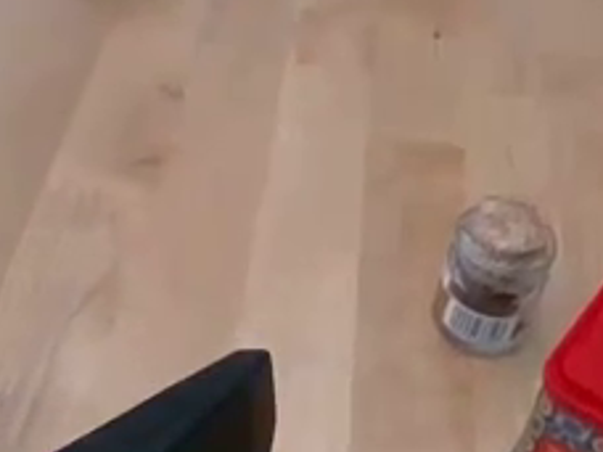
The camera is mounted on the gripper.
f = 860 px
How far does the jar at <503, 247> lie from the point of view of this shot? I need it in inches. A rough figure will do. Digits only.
12

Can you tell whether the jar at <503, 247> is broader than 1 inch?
Yep.

